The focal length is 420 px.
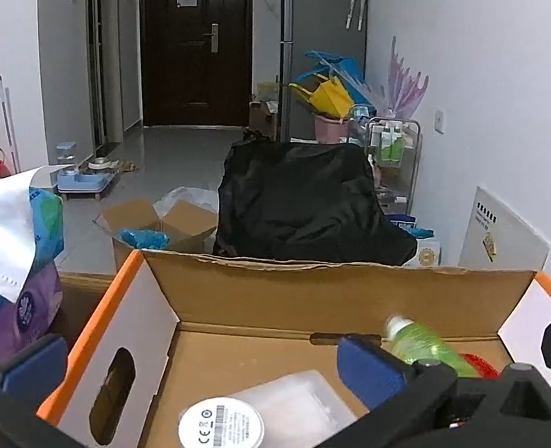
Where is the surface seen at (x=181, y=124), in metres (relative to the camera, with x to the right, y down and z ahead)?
(-0.966, -1.046, 4.288)

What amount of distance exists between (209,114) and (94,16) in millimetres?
1660

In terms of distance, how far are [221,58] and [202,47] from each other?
0.225m

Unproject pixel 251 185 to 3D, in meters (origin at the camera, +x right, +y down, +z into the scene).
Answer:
(-0.071, -0.116, 1.274)

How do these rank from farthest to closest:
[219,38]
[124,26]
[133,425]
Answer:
[219,38] → [124,26] → [133,425]

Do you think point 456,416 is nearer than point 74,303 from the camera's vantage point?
Yes

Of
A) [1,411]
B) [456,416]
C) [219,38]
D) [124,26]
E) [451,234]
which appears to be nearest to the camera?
[1,411]

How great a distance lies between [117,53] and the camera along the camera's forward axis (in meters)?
3.329

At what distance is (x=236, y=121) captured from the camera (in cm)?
432.1

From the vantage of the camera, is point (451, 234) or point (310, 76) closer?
point (451, 234)

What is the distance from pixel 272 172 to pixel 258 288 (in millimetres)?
1021

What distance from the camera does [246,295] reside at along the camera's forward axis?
11.96 inches

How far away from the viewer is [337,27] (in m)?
2.489

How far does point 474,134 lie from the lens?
1.295 metres

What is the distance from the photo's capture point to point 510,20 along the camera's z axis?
39.26 inches

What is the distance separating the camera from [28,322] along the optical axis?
25.4 cm

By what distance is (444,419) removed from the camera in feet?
0.285

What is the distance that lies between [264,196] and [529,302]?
1038mm

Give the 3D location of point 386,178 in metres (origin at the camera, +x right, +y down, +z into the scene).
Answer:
(0.487, -0.199, 1.809)

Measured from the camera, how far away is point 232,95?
421.2 centimetres

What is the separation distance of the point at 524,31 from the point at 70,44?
260.8 cm

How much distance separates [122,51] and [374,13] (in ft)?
7.640

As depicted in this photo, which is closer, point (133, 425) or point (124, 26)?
point (133, 425)
